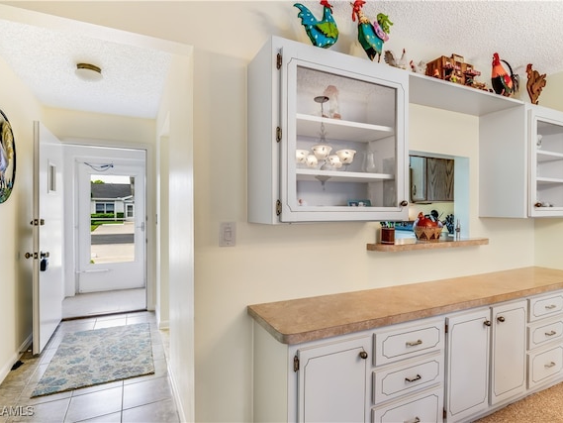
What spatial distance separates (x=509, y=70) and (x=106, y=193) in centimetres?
523

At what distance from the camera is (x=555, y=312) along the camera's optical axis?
2.28 m

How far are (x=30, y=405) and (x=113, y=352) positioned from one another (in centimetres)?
79

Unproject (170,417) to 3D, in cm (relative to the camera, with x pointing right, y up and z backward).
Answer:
(-73, -135, -207)

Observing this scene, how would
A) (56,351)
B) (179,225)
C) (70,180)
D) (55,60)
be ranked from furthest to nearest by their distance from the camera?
1. (70,180)
2. (56,351)
3. (55,60)
4. (179,225)

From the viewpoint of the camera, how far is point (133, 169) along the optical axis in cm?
501

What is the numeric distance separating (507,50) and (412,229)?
1.54m

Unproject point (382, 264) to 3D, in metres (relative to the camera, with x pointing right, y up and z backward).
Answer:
(0.68, -0.35, -2.11)

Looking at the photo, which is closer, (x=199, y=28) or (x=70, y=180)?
(x=199, y=28)

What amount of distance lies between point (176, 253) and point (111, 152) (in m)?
3.30

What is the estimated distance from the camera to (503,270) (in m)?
2.66

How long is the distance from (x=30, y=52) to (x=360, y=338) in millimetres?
2962

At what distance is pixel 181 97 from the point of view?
1.97m

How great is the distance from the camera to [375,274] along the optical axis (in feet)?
6.84

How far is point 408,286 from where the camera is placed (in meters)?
2.16

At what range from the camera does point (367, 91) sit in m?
1.70

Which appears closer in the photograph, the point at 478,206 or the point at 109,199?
the point at 478,206

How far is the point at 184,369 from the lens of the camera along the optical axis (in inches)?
76.4

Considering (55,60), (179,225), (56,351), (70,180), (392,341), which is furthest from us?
(70,180)

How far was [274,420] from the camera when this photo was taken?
1.46m

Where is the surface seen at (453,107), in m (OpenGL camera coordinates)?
(1.29, 0.78, -2.35)

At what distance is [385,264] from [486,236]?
3.63 ft
